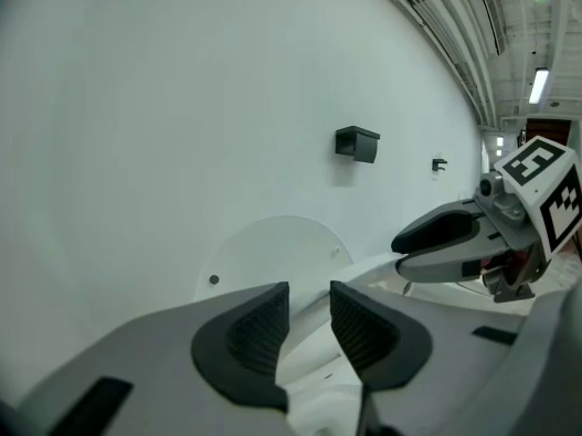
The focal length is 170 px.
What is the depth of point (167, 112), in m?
0.355
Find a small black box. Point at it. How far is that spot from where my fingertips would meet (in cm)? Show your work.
Where the fingertips would meet: at (322, 278), depth ≈ 11.0 cm
Small black box: at (356, 142), depth ≈ 60.3 cm
Forward = object depth - fingertip depth = 60.3 - 11.0 = 49.3 cm
Right of the fingertips ≈ 16.4 cm
Down from the fingertips ≈ -27.8 cm
Distance = sqrt(forward^2 + right^2 + down^2) = sqrt(49.3^2 + 16.4^2 + (-27.8)^2) = 58.9 cm
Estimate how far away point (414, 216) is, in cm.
114.9
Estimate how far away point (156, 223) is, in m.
0.383
